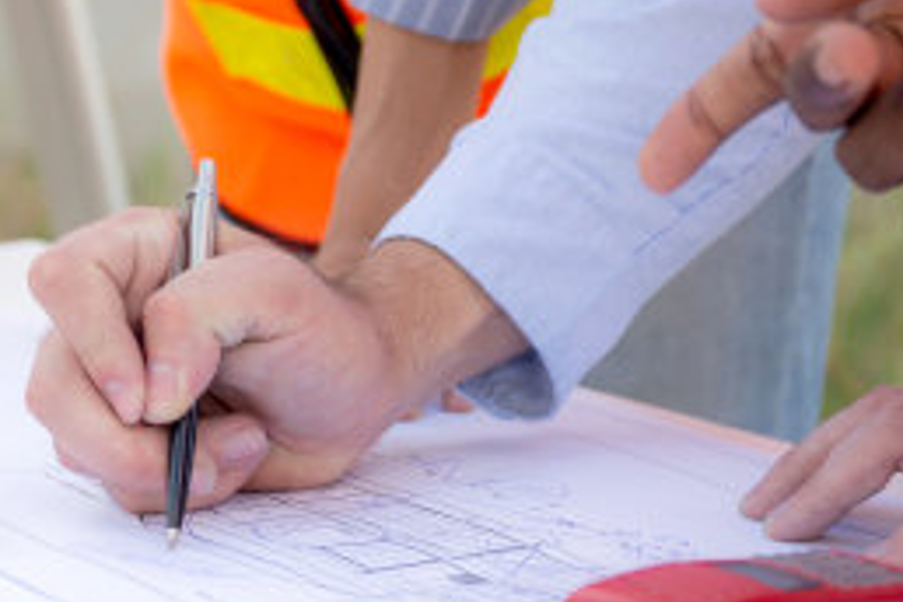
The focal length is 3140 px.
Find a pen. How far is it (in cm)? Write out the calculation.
Position in the image: (187, 260)
Edges: (173, 544), (204, 159)
Span in the image = √((204 − 173)² + (544 − 159)²) = 386 px
Real span ≈ 12.5 cm
Depth = focal length × real span / span in the image = 3140 × 12.5 / 386 = 101.7 cm
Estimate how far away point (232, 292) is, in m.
0.999
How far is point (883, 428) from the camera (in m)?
0.993
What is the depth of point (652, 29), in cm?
105.2
